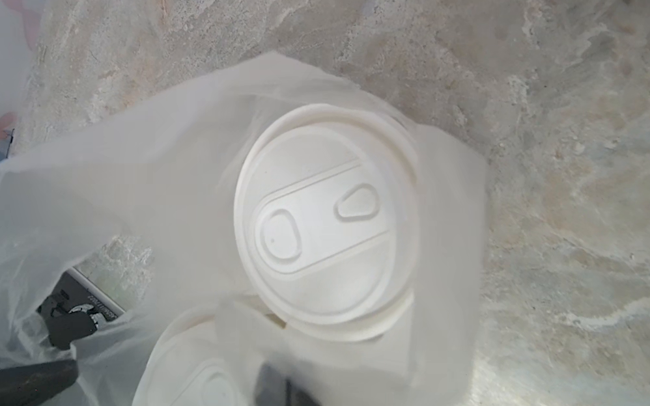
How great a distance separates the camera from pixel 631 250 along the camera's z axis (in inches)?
11.34

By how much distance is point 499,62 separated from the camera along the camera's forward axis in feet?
1.00

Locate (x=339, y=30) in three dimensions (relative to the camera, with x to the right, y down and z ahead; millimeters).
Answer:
(10, -134, 349)

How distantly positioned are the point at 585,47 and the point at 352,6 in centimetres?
16.7

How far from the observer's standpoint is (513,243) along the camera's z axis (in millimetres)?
314

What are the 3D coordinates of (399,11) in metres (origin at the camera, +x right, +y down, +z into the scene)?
(0.057, -0.140, 0.328)

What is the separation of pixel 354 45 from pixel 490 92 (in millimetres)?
109

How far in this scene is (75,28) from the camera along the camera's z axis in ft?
1.59

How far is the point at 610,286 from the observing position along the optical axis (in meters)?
0.29

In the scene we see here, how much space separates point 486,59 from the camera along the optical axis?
1.011ft

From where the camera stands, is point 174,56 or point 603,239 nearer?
point 603,239

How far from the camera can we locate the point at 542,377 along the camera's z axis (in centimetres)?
31.5

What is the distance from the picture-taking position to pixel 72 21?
1.589 feet

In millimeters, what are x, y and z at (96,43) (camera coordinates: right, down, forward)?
(-266, -172, 470)

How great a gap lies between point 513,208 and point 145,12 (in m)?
0.39

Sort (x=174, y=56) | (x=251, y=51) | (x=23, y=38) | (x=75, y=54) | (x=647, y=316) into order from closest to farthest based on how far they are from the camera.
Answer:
(x=647, y=316) < (x=251, y=51) < (x=174, y=56) < (x=75, y=54) < (x=23, y=38)

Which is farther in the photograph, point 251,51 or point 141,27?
point 141,27

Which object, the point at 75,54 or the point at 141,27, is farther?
the point at 75,54

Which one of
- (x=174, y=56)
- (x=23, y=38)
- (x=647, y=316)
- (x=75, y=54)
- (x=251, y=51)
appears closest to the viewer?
(x=647, y=316)

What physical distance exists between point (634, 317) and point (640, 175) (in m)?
0.08

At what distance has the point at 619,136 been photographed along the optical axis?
0.28 m

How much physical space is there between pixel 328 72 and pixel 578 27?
0.18 meters

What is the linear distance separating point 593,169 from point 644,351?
0.341 ft
